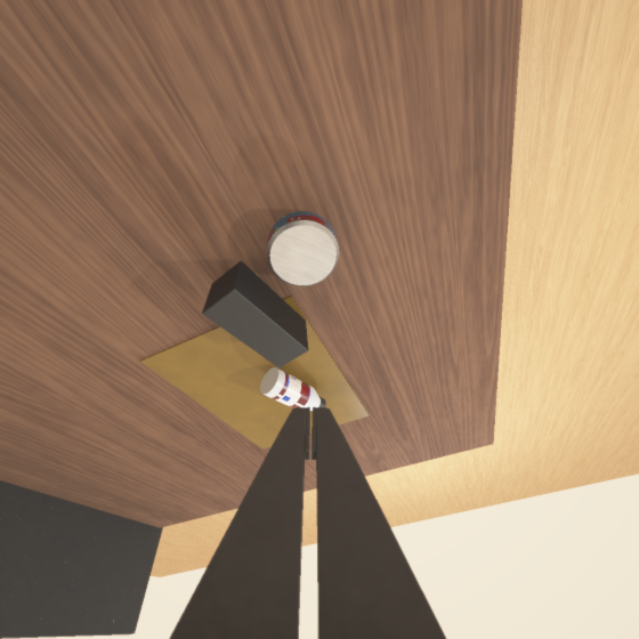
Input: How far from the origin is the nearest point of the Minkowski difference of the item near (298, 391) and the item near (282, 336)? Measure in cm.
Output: 6.1 centimeters
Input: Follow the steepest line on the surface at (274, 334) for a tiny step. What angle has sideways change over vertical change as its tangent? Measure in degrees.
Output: 90°
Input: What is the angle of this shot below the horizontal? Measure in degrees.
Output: 49°
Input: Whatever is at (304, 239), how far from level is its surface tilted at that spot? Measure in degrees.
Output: 0°
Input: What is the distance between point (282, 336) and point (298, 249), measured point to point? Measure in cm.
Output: 11.1 centimeters
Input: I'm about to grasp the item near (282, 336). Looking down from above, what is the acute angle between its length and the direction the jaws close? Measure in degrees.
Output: 52°
